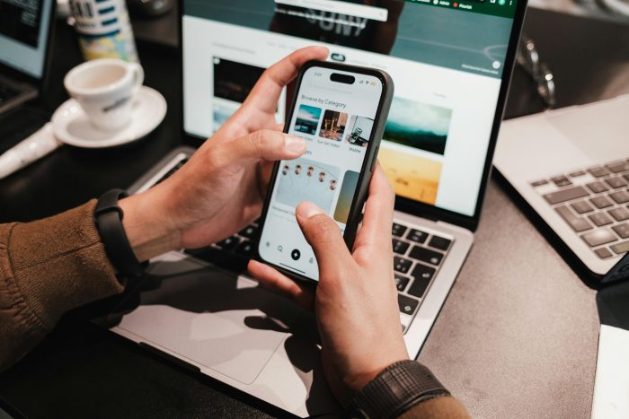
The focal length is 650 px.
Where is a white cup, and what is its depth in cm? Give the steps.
Pixel: (105, 91)
Endpoints: (79, 65), (130, 115)
Size in pixels = √((130 - 79)² + (115 - 65)²) = 71 px
True size ≈ 6.8 cm
Depth = focal length · true size / size in pixels = 650 · 6.8 / 71 = 62.3 cm
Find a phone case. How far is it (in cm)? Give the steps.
Pixel: (365, 167)
Endpoints: (296, 278), (370, 68)
Size in pixels = √((370 - 296)² + (278 - 68)²) = 223 px
True size ≈ 15.5 cm
Depth = focal length · true size / size in pixels = 650 · 15.5 / 223 = 45.2 cm
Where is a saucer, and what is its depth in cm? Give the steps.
Pixel: (97, 138)
Endpoints: (54, 132), (165, 111)
Size in pixels = √((165 - 54)² + (132 - 111)²) = 113 px
True size ≈ 11.2 cm
Depth = focal length · true size / size in pixels = 650 · 11.2 / 113 = 64.4 cm
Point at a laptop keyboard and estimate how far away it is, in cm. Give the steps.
Pixel: (406, 258)
Endpoints: (155, 183), (438, 266)
Size in pixels = √((438 - 155)² + (266 - 183)²) = 295 px
True size ≈ 23.1 cm
Depth = focal length · true size / size in pixels = 650 · 23.1 / 295 = 50.9 cm
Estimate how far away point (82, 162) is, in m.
0.619
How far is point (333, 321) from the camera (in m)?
0.407
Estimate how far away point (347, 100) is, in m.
0.464
